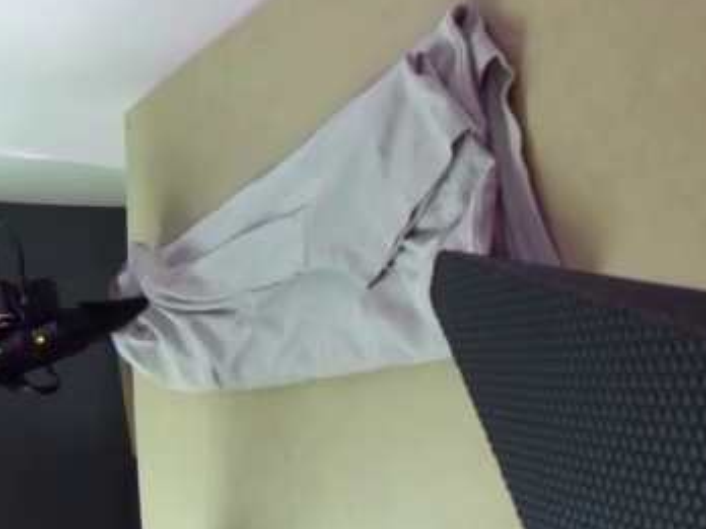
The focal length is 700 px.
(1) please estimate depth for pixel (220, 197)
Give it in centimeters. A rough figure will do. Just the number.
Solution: 75
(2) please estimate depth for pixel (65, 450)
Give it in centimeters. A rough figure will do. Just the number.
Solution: 180
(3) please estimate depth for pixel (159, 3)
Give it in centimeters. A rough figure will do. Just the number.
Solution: 66
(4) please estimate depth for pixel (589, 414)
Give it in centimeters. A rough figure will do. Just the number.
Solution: 8
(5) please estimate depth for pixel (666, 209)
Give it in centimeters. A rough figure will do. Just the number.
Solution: 34
